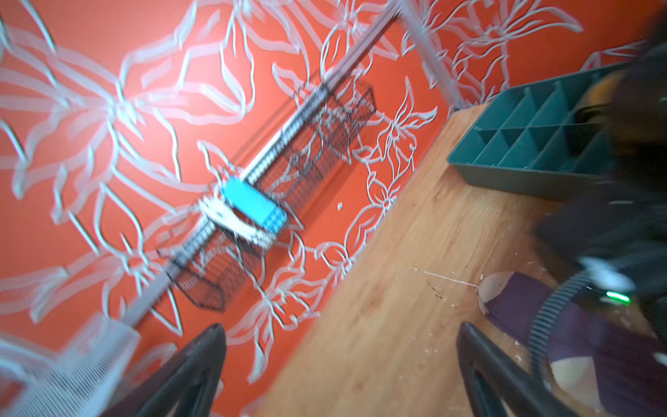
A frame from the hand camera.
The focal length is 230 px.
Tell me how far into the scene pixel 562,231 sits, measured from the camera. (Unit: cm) 16.1
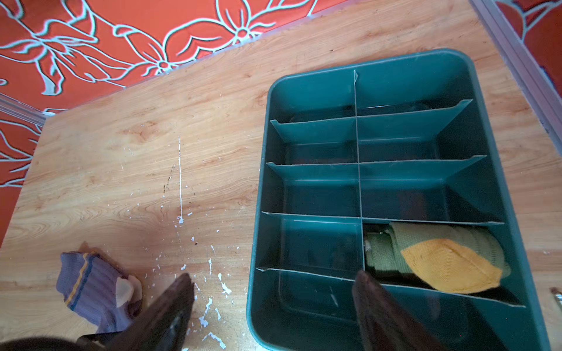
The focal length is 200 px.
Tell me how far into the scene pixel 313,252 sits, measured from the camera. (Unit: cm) 28.1
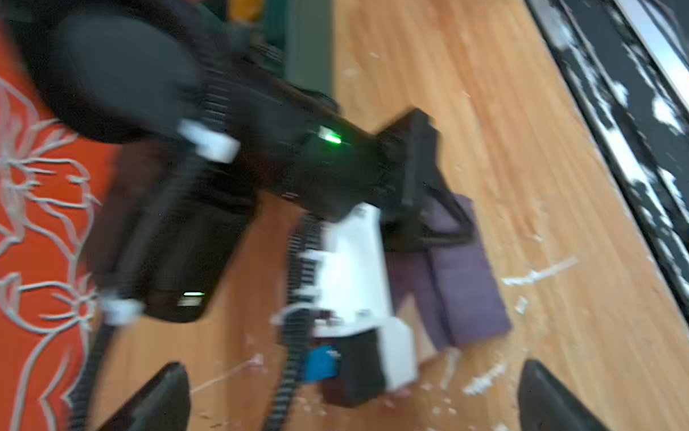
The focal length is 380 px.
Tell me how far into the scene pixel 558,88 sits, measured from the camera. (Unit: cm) 28.0
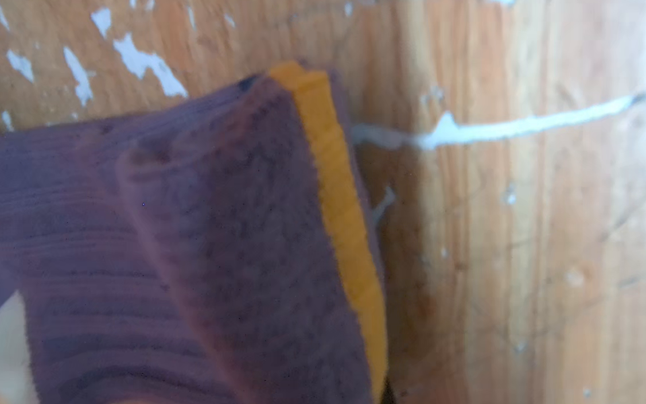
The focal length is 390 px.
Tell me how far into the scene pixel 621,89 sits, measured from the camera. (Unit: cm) 5.9
